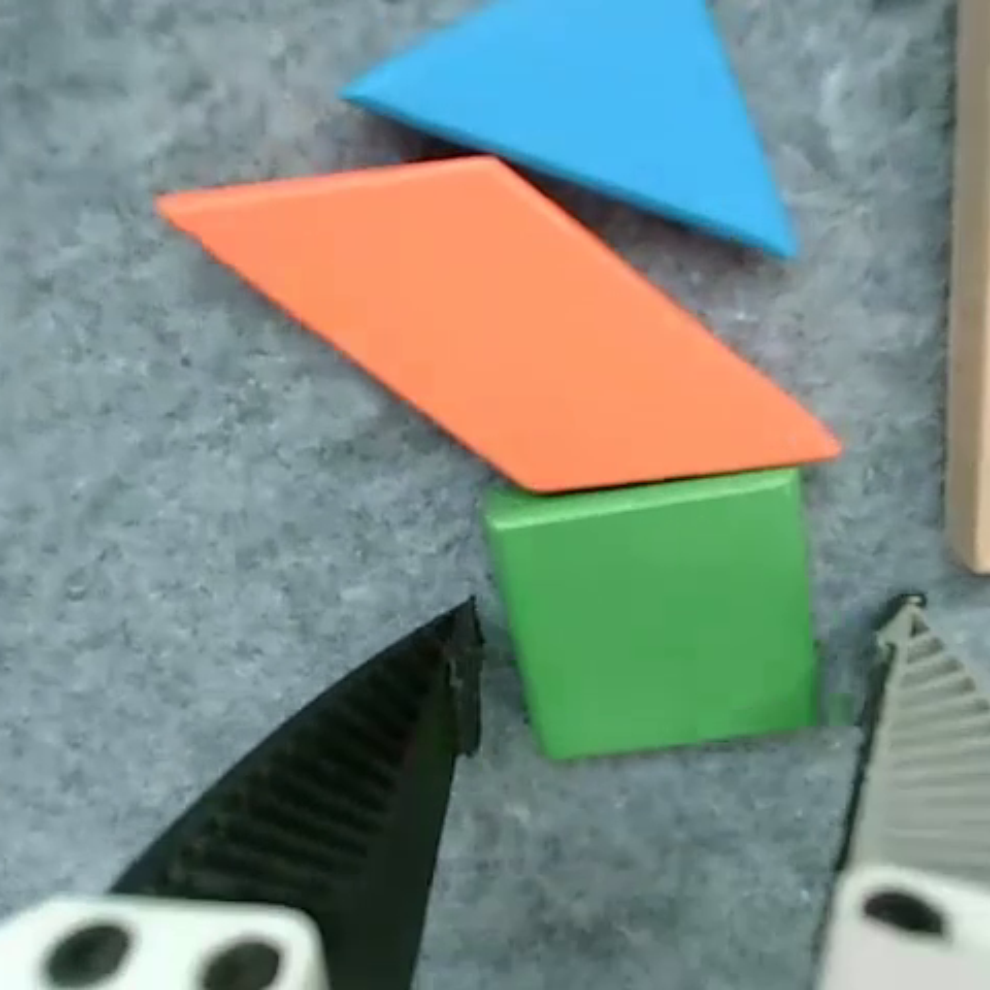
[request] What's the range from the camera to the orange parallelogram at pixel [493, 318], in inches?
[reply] The orange parallelogram at pixel [493, 318] is at a depth of 3.8 in.
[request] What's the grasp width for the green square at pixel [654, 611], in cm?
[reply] To grasp the green square at pixel [654, 611], the gripper must open about 3.4 cm.
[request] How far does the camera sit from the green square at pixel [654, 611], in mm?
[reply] The distance between the lens and the green square at pixel [654, 611] is 106 mm.
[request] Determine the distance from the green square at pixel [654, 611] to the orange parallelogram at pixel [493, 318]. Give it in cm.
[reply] Taking depth into account, the green square at pixel [654, 611] and the orange parallelogram at pixel [493, 318] are 3.8 cm apart.
